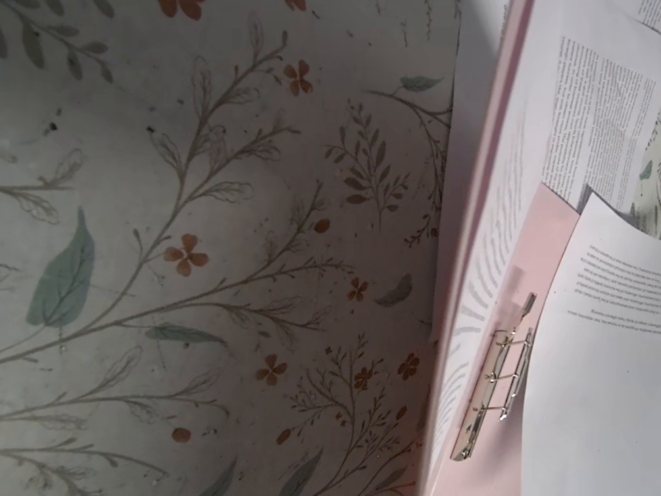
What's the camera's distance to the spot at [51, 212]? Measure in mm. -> around 149 mm
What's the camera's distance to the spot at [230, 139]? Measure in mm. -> around 174 mm
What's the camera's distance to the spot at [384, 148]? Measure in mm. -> around 214 mm
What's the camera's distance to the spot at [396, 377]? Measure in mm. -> around 255 mm
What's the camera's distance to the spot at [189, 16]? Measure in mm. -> around 159 mm
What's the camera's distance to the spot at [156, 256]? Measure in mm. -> around 168 mm
